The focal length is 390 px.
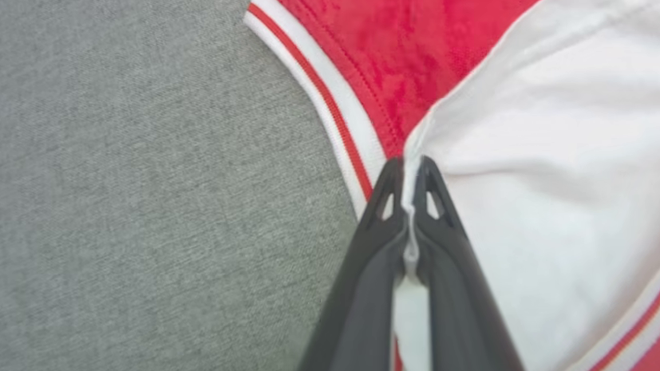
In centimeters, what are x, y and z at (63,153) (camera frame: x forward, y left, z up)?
(16.5, 10.2, 1.3)

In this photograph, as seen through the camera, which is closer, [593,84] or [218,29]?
[593,84]

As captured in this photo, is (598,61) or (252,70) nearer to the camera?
(598,61)

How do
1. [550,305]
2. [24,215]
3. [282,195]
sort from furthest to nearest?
[24,215] > [282,195] > [550,305]

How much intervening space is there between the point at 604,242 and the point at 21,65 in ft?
0.79

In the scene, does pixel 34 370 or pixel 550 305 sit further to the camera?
pixel 34 370

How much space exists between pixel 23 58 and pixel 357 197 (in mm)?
159

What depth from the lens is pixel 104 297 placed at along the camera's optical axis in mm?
151

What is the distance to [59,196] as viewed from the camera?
162mm

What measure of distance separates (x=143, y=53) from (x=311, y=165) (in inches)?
3.42

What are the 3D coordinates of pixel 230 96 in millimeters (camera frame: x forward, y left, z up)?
(154, 38, 34)

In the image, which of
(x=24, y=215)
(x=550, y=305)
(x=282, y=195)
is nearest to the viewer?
(x=550, y=305)

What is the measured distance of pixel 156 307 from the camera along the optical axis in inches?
5.75

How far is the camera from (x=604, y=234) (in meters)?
0.12

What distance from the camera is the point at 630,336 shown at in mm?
110

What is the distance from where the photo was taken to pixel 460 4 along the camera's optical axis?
136mm

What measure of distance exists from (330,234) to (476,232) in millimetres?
49

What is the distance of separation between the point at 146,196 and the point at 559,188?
5.71 inches

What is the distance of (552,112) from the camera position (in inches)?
4.74

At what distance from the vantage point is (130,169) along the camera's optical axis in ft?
0.52

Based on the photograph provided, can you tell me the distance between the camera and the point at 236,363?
138 mm

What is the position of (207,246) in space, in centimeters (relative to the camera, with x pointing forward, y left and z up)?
(14.6, 4.2, -2.1)

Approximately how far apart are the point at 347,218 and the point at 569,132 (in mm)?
81
